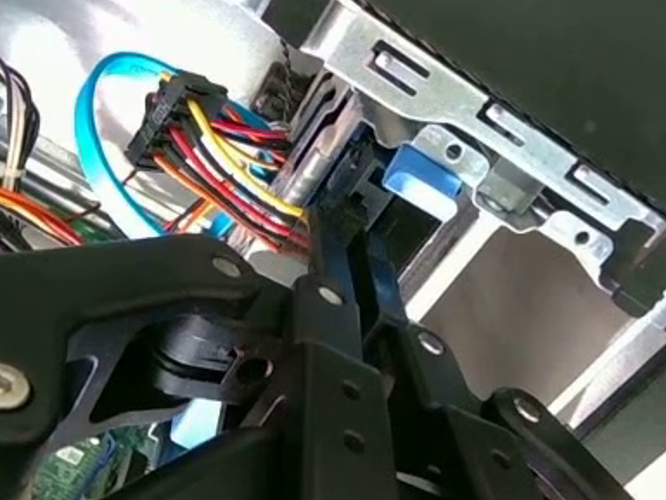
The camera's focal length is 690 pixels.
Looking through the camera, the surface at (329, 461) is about 7.8 cm away.
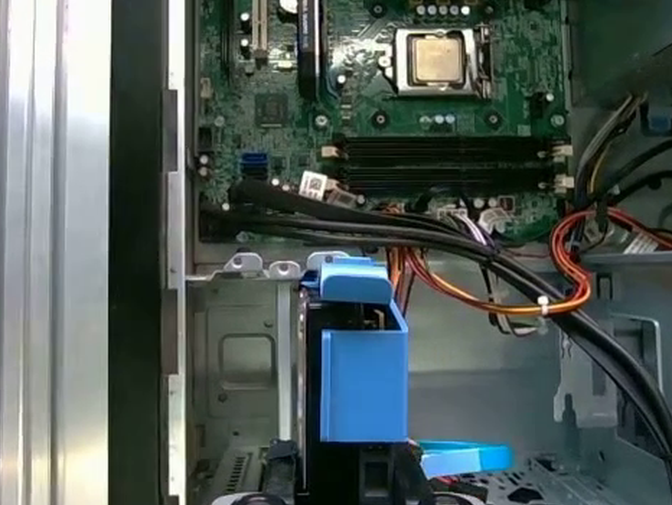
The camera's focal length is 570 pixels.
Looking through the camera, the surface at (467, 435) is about 38.8 cm away.
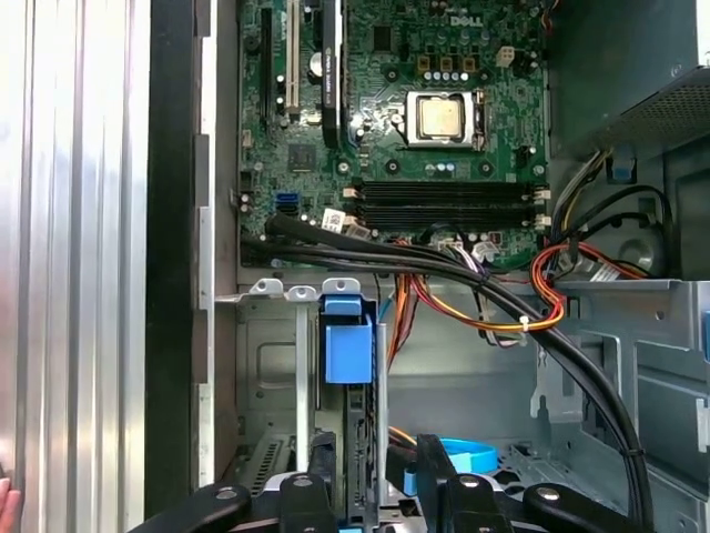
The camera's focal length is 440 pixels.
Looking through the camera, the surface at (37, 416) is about 34.6 cm away.
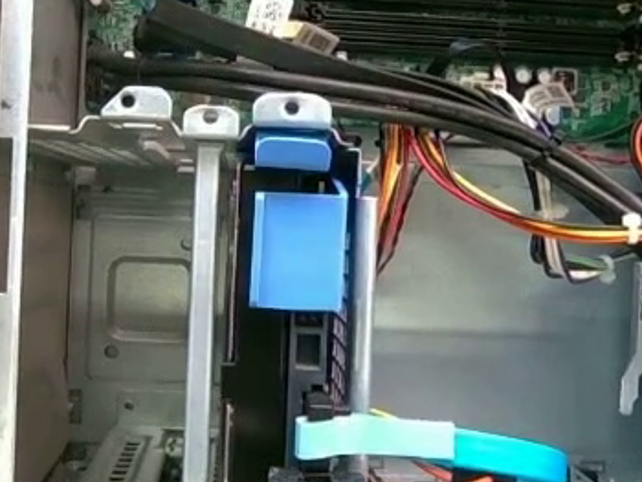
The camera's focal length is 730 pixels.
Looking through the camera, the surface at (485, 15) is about 30.3 cm away.
